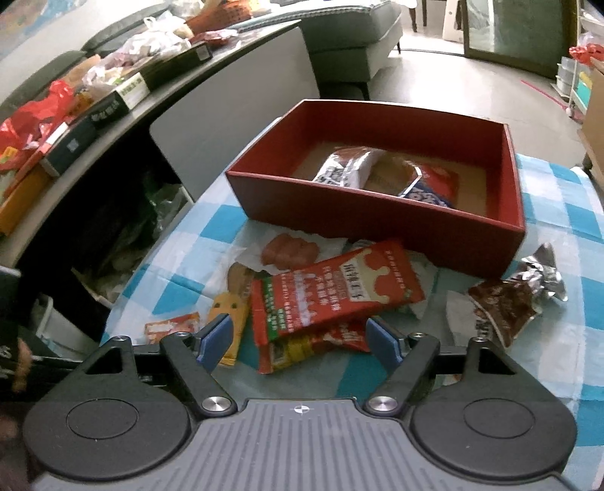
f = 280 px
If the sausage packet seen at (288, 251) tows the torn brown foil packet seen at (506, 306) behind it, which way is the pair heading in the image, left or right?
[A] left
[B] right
A
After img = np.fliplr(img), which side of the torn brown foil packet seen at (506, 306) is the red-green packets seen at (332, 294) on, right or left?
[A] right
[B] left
A
